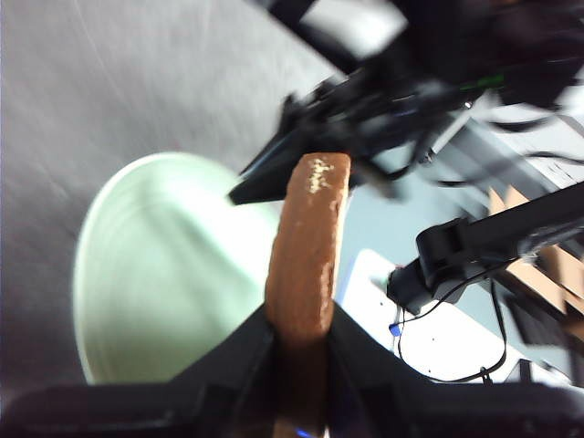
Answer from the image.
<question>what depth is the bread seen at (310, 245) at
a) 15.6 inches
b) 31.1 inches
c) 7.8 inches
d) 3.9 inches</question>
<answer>d) 3.9 inches</answer>
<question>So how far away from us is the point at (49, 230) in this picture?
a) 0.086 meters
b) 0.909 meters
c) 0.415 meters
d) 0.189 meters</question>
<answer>c) 0.415 meters</answer>
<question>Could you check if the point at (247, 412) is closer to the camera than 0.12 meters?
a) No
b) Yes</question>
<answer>b) Yes</answer>
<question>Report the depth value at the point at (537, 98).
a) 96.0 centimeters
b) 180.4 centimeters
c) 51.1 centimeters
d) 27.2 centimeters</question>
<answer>d) 27.2 centimeters</answer>
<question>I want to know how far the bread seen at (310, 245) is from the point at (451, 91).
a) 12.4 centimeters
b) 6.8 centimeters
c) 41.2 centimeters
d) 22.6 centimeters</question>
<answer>d) 22.6 centimeters</answer>
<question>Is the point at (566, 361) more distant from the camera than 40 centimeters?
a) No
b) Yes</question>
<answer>b) Yes</answer>
